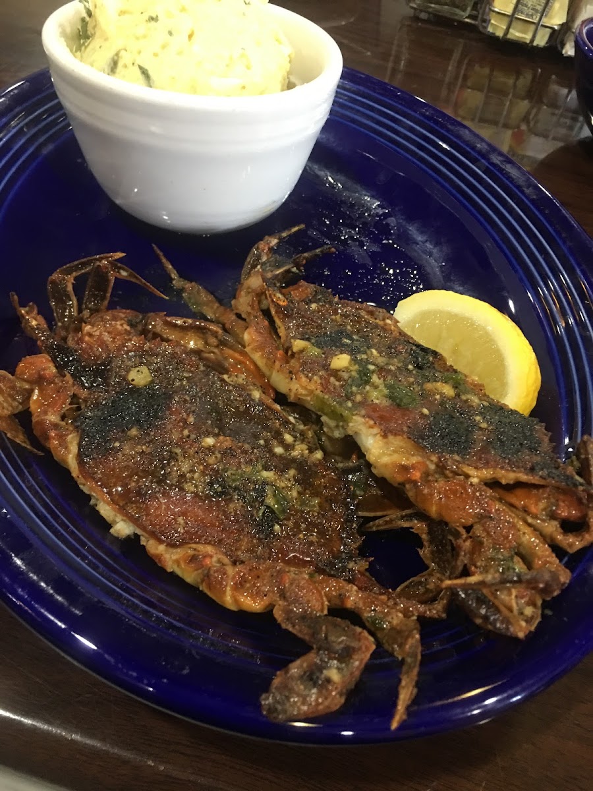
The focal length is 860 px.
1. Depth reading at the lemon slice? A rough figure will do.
About 12 inches.
